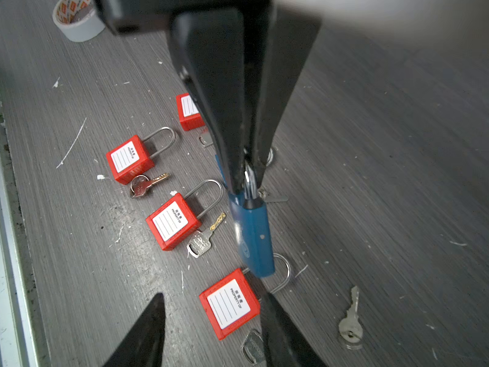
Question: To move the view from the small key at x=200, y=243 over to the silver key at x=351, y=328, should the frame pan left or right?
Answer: right

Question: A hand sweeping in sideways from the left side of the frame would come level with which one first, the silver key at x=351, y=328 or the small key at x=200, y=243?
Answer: the small key

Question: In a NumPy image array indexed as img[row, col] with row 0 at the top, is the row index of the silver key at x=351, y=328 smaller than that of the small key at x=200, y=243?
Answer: no

